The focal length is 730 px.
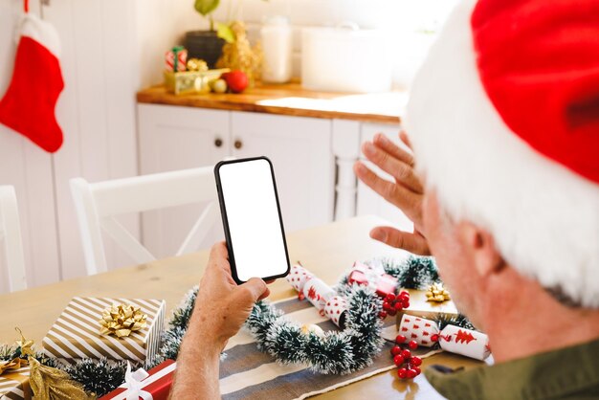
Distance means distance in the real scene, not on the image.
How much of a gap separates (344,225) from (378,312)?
47cm

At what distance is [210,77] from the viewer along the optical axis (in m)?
2.64

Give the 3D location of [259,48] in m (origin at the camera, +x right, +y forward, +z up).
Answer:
(-0.15, 2.84, 0.59)

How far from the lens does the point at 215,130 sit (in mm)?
2545

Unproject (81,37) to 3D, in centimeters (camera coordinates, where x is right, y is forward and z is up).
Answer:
(-73, 243, 54)

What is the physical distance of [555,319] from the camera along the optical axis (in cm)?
57

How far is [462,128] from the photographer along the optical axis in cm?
59

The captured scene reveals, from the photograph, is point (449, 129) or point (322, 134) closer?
point (449, 129)

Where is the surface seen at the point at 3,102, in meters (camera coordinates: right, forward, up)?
(-0.89, 2.20, 0.29)

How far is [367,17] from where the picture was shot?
9.29 feet

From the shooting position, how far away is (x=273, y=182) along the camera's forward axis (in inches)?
42.8

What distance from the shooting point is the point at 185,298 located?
1.16 meters

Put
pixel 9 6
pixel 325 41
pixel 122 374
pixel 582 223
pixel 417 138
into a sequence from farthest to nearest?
pixel 325 41
pixel 9 6
pixel 122 374
pixel 417 138
pixel 582 223

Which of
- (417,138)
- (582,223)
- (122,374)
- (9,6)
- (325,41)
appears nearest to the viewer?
(582,223)

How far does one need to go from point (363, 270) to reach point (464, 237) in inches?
25.3

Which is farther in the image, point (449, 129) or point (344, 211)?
point (344, 211)

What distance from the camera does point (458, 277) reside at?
66 centimetres

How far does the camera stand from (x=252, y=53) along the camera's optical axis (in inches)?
110

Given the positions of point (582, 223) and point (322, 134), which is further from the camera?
point (322, 134)

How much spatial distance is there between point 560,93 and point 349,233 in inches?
40.9

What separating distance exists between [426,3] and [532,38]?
2295 mm

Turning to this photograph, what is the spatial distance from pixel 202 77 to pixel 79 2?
0.48m

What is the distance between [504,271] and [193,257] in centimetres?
91
